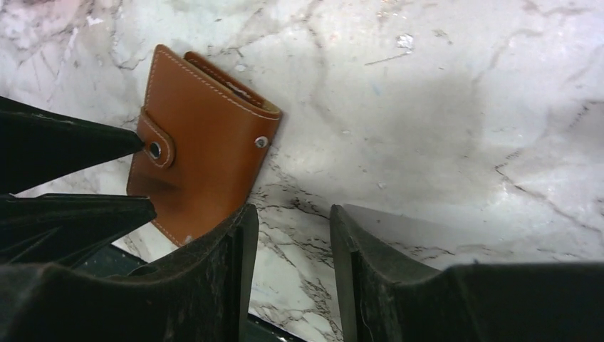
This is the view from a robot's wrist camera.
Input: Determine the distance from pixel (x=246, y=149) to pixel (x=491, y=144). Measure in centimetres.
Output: 10.5 centimetres.
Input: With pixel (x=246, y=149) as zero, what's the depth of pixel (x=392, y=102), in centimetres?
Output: -2.4 centimetres.
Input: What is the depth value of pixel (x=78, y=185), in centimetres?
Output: 26.9 centimetres.
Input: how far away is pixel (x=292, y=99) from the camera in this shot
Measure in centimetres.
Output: 15.0 centimetres.
